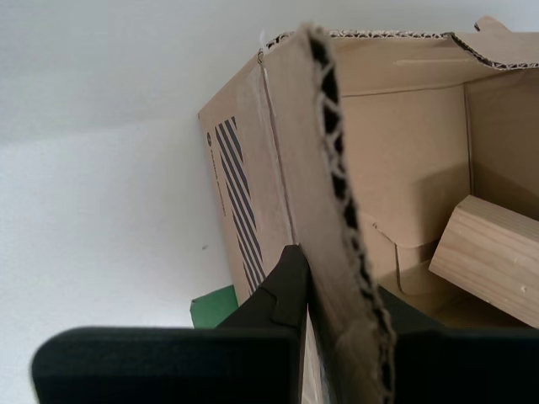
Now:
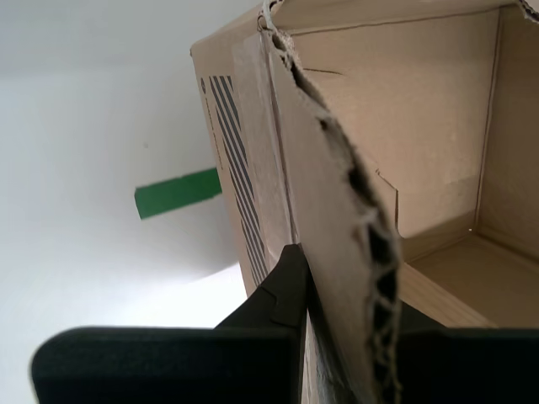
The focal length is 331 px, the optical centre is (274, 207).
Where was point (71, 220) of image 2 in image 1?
[139, 305]
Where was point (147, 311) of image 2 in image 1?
hidden
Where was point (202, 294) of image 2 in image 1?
hidden
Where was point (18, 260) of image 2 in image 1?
hidden
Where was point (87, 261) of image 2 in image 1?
hidden
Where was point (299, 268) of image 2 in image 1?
on the gripper
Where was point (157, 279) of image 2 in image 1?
hidden
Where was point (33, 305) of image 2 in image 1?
hidden
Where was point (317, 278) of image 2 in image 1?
on the gripper
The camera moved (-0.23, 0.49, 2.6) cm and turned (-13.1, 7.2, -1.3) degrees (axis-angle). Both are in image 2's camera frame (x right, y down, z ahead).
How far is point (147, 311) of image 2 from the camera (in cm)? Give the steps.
Match in image 1: hidden, so can't triangulate
Depth by eye ≈ 20.6 cm
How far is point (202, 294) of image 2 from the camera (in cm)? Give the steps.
Match in image 1: hidden, so can't triangulate
Depth by eye ≈ 22.2 cm
